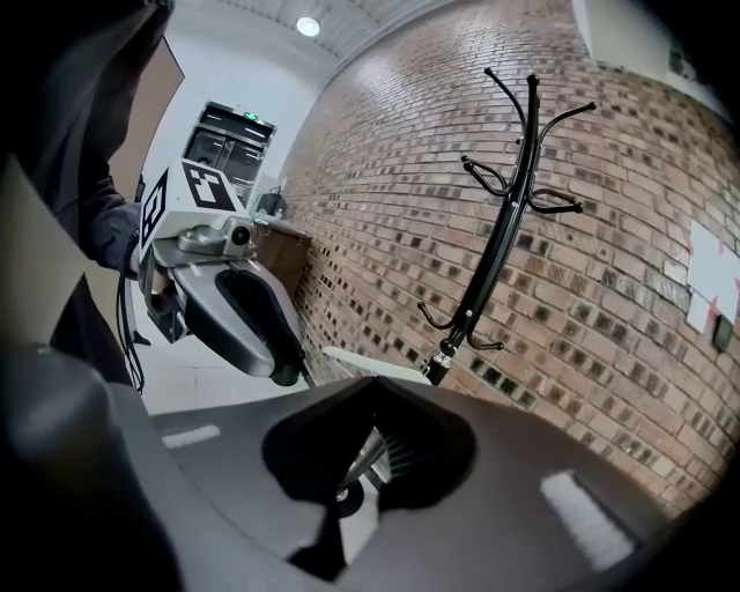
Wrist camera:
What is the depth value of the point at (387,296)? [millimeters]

805 millimeters

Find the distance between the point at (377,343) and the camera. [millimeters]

816 millimeters

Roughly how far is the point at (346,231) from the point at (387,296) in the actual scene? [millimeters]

567 millimeters

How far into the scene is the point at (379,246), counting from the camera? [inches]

34.6 inches

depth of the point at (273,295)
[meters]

0.160 meters

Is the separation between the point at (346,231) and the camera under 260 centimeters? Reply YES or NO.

YES

